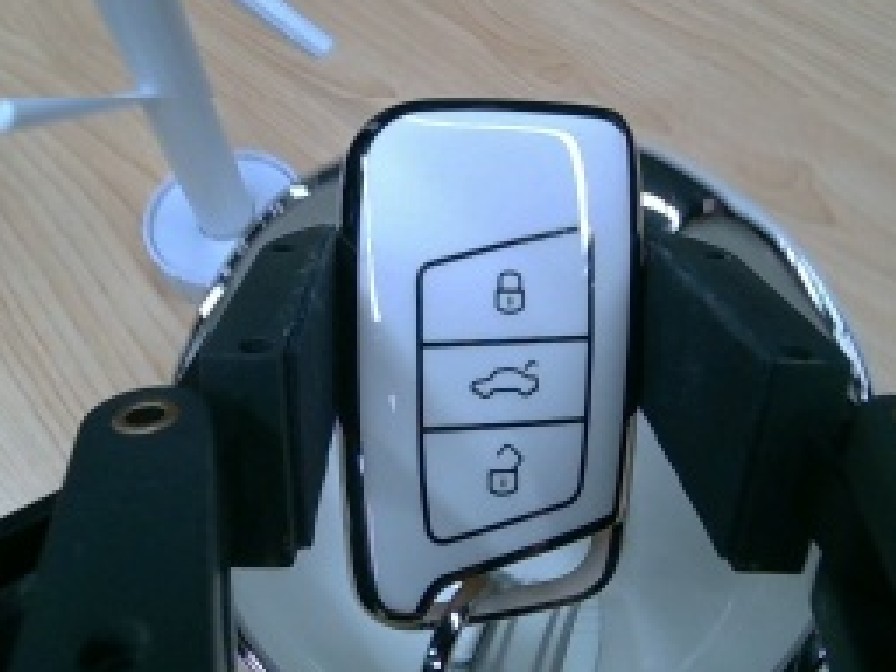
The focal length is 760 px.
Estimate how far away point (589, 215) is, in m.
0.098
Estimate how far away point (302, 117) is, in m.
0.313
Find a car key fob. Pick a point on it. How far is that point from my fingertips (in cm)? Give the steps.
Where the fingertips would meet: pixel (489, 310), depth ≈ 11.2 cm
Car key fob: pixel (488, 187), depth ≈ 9.8 cm
Forward = object depth - fingertip depth = 9.8 - 11.2 = -1.4 cm
Right of the fingertips ≈ -0.1 cm
Down from the fingertips ≈ -1.7 cm
Total distance = √(forward² + right² + down²) = √((-1.4)² + (-0.1)² + (-1.7)²) = 2.2 cm
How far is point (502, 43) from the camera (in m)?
0.330
